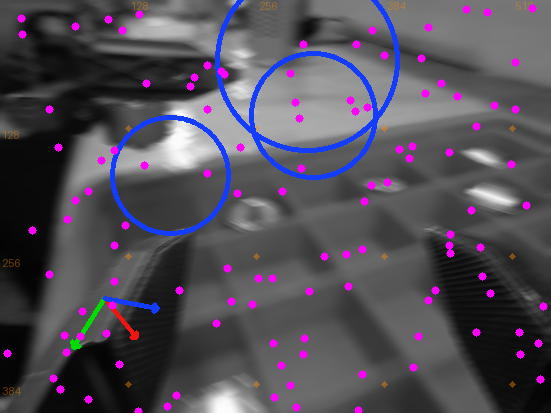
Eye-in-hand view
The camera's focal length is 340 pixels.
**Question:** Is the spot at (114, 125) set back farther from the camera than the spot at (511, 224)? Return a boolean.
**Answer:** false

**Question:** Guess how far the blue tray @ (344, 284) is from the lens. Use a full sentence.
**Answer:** Looking through the camera, the blue tray @ (344, 284) is about 165 mm away.

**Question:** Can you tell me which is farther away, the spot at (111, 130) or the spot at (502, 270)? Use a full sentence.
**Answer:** Of the spot at (111, 130) and the spot at (502, 270), the one farther from the camera is the spot at (111, 130).

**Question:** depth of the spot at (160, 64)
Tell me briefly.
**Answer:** The depth at the spot at (160, 64) is 167 mm.

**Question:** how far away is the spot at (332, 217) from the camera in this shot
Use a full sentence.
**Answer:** From the lens, the spot at (332, 217) is about 209 mm away.

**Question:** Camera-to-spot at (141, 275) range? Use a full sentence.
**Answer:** The range from the camera to the spot at (141, 275) is 72 mm.

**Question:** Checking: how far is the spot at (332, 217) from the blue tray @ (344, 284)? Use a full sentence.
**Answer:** The vector from the spot at (332, 217) to the blue tray @ (344, 284) has a length of 54 mm.

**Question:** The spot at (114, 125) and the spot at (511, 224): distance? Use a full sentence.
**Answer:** From the spot at (114, 125) to the spot at (511, 224) it is 232 mm.

